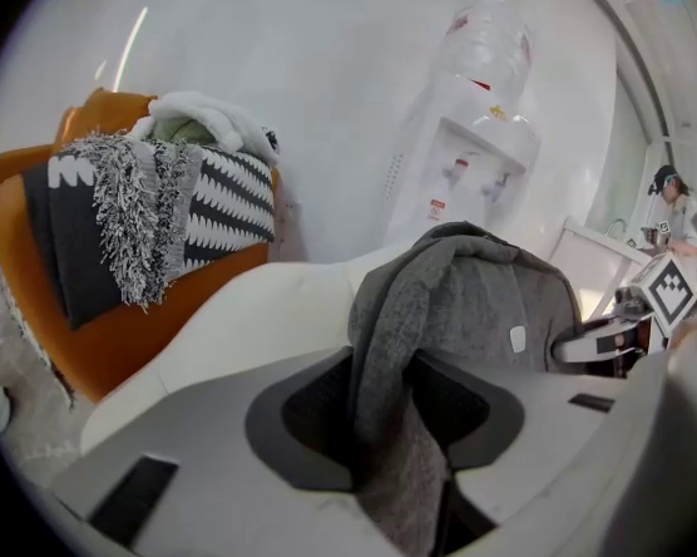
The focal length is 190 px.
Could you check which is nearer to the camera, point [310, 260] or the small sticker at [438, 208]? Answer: small sticker at [438, 208]
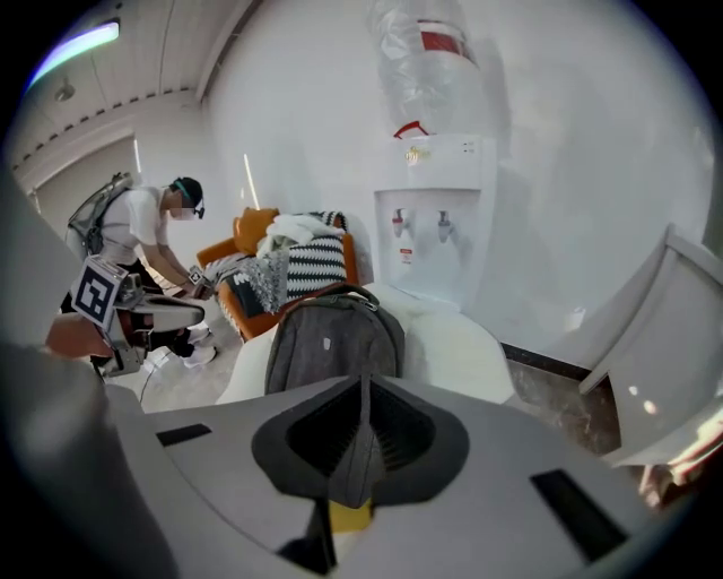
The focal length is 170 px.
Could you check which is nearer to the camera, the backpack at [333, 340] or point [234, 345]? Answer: backpack at [333, 340]
